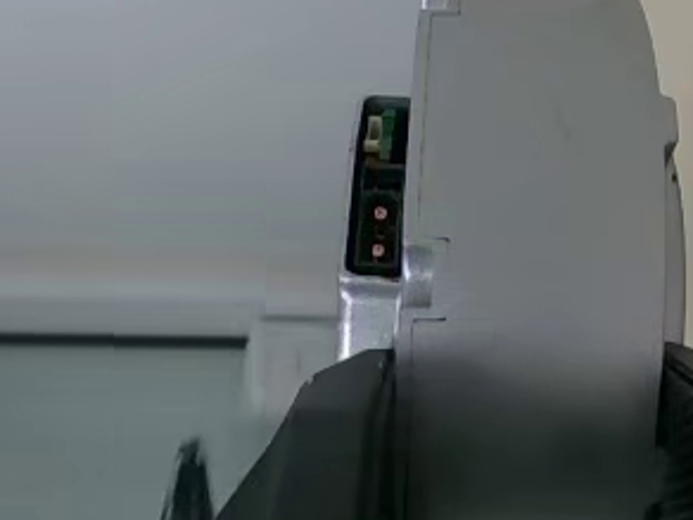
Where along the depth axis is the small dark connector at (380, 219), counting from the camera? Report lengths in cm. Roughly is fine.

10 centimeters.

Determine whether the point at (523, 229) is positioned at a distance of less than 7 centimeters from the camera. Write 1 for yes and 0 for no.

0

Based on this photo, what's the distance between the point at (523, 229) and the point at (366, 236)? Report lengths in cm. Roughly is fine.

2 centimeters.

Estimate, in the real 3D scene, the distance from the point at (435, 278) to the point at (563, 473). Report lengths in cm. Roughly is fine.

2 centimeters.

how far is it the point at (618, 278) to the small dark connector at (380, 219)
Report lengths in cm. Roughly is fine.

3 centimeters.

Range to the point at (444, 307)? Report lengths in cm. Roughly is fine.

9 centimeters.

So is the point at (435, 278) further from the camera than 6.2 centimeters, would you say? Write 1 for yes and 0 for no.

1

